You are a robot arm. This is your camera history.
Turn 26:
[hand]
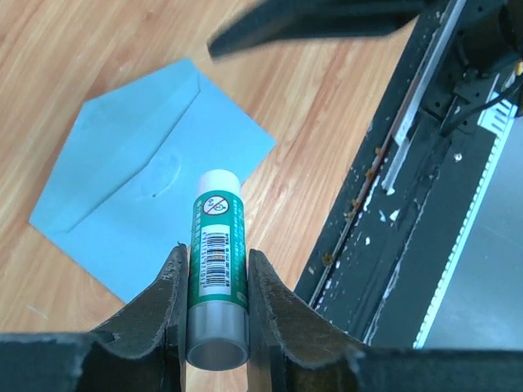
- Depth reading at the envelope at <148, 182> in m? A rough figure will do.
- The envelope at <148, 182> appears at a camera distance of 0.39 m.
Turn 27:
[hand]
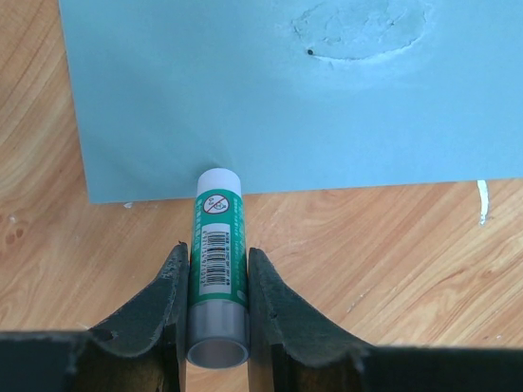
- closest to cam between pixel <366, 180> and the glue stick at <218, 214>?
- Comparing pixel <366, 180> and the glue stick at <218, 214>, the smaller distance from the camera belongs to the glue stick at <218, 214>.
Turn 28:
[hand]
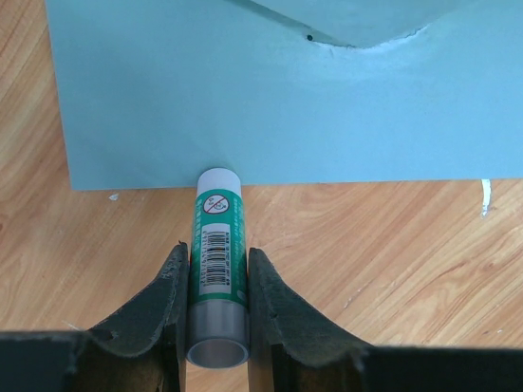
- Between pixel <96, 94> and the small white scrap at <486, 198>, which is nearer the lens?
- Of the small white scrap at <486, 198> and pixel <96, 94>, the camera is closer to pixel <96, 94>.
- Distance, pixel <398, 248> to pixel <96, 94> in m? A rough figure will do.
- The real-world distance between pixel <398, 248> and pixel <96, 94> is approximately 0.15 m.
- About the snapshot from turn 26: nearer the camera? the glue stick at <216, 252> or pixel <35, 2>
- Out of the glue stick at <216, 252> and pixel <35, 2>, closest to the camera is the glue stick at <216, 252>.
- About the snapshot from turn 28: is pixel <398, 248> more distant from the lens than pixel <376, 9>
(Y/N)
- Y
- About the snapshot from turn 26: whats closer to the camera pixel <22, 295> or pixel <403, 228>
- Of pixel <22, 295> and pixel <403, 228>, the lower depth value goes to pixel <22, 295>.
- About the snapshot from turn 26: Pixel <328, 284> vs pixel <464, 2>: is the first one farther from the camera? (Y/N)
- N
